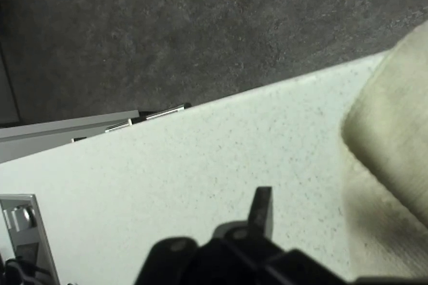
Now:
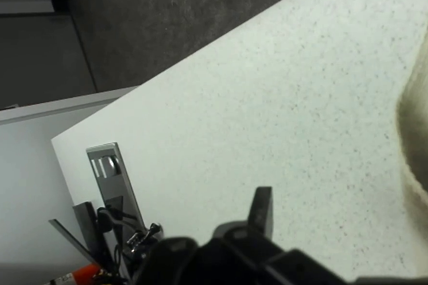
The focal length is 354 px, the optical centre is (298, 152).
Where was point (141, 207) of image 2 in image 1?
[57, 265]
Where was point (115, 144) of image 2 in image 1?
[32, 195]
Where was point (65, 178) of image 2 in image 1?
out of view
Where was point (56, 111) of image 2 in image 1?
out of view
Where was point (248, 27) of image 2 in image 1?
[173, 118]
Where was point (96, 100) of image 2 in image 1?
[16, 134]
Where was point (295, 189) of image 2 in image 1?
hidden
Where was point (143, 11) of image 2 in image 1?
[80, 40]
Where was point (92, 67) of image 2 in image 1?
[15, 92]
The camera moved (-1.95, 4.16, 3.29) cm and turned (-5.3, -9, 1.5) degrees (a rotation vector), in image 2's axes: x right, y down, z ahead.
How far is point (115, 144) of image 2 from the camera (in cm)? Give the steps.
Match in image 1: (32, 195)
Lens distortion: small
With the camera's turn undone = (32, 195) rotated by (5.3, 9, -1.5) degrees = (113, 165)
Parallax in y = 165 - 144 = 21 px
Pixels from centre = 165 - 152 = 13 px
Depth = (focal length * move down - pixels from centre * move ahead) / parallax = (354 * 4.16 - 13 * 3.29) / 21 = (1472.64 - 42.77) / 21 = 1429.87 / 21 = 68.1 cm
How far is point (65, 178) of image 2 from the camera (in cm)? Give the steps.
Match in image 1: out of view, so can't triangulate
Estimated depth: about 145.6 cm
